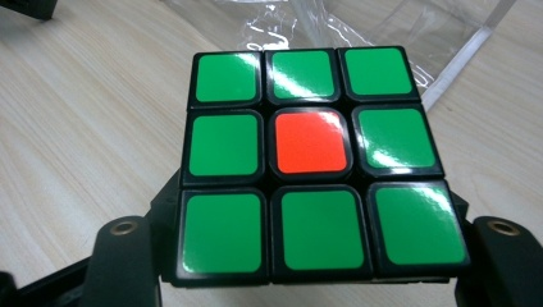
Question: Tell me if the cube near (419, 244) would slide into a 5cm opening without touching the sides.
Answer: Yep

